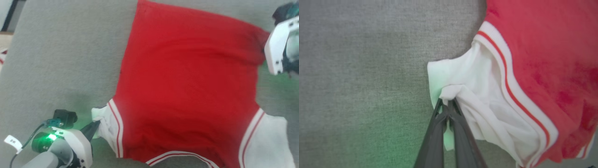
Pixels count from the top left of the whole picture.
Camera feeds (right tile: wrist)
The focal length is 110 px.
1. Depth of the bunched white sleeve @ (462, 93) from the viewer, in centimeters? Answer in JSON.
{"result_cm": 8.6}
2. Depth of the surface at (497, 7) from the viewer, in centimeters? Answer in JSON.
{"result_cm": 10.0}
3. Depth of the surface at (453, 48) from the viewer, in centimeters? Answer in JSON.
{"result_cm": 10.0}
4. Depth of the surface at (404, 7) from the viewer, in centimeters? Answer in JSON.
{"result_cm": 9.9}
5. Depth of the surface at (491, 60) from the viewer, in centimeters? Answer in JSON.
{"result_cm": 9.3}
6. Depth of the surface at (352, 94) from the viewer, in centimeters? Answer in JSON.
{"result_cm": 8.9}
